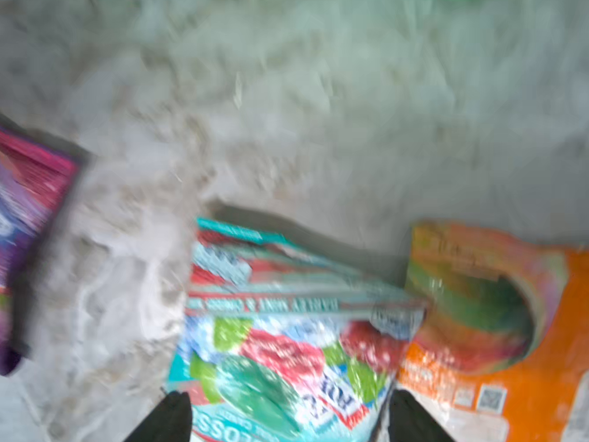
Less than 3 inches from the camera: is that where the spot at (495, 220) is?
No.
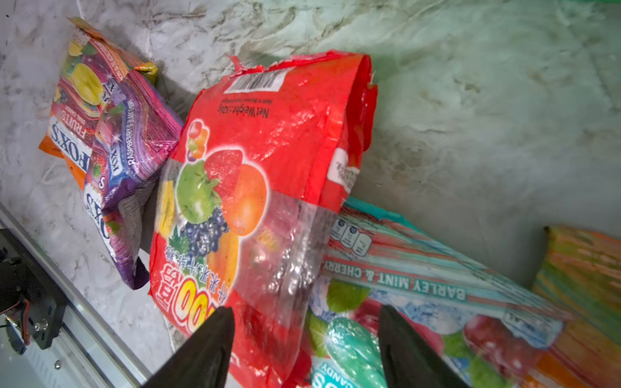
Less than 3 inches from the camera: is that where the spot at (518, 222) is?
No.
